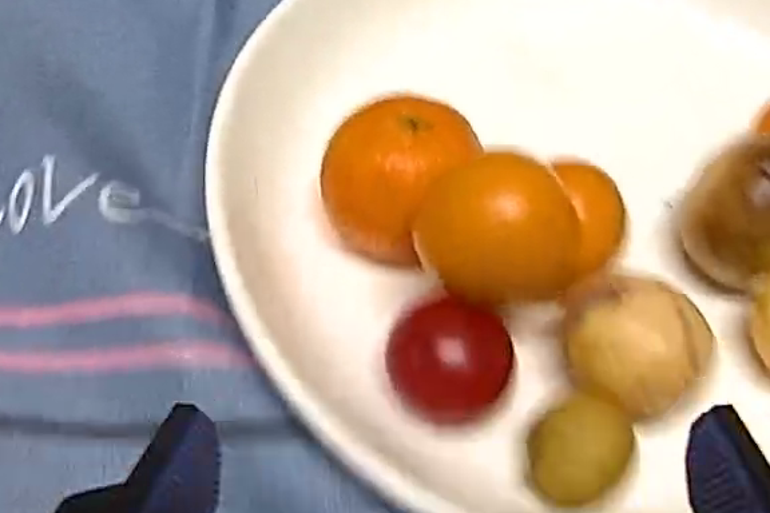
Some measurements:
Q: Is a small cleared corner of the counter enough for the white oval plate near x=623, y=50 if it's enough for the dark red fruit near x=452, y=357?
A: No
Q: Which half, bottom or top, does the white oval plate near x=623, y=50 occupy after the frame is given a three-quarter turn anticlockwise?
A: Bottom
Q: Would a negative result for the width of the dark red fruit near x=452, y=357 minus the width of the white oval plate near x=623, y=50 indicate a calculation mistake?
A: No
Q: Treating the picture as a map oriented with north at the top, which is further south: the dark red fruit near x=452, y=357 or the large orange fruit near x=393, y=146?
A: The dark red fruit
